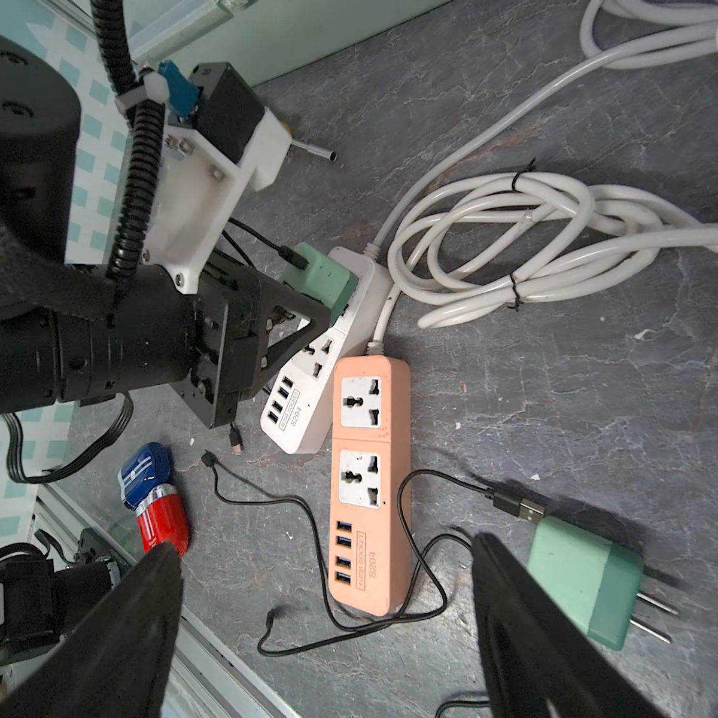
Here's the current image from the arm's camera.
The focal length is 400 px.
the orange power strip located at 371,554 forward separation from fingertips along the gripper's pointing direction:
12 cm
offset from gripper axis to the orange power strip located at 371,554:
Right by 3 cm, then down by 15 cm
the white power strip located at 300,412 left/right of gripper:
Left
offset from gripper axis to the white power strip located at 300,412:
Left by 2 cm, then down by 10 cm
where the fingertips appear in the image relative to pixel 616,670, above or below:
Above
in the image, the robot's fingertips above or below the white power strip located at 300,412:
Below
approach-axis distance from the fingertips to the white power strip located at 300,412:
20 cm
